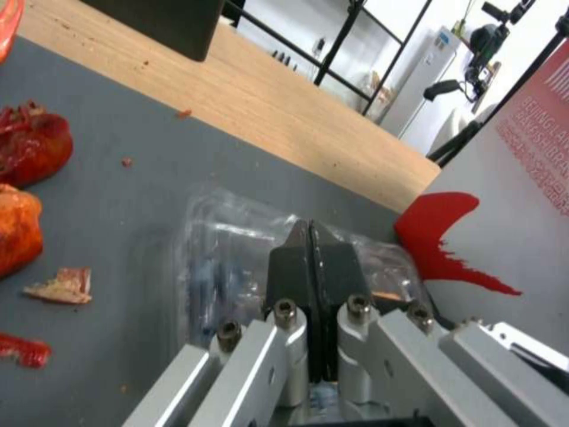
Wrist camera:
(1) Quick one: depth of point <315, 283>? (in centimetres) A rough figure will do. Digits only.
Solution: 12
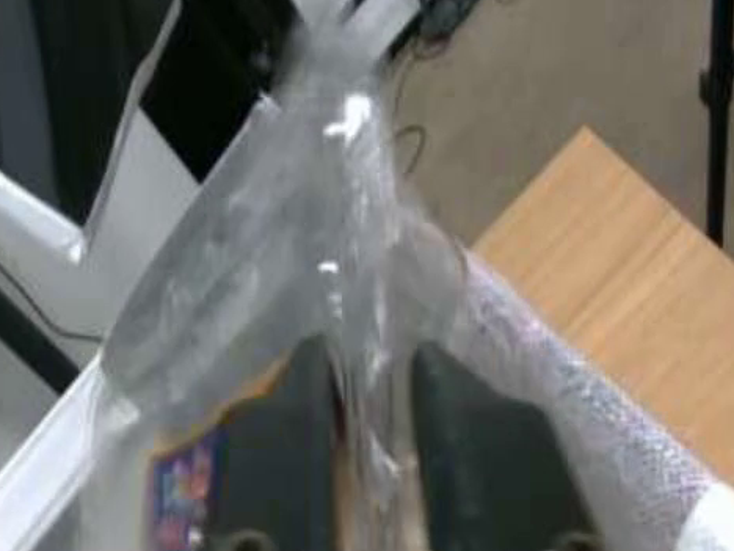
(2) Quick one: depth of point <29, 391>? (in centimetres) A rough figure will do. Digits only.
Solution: 127
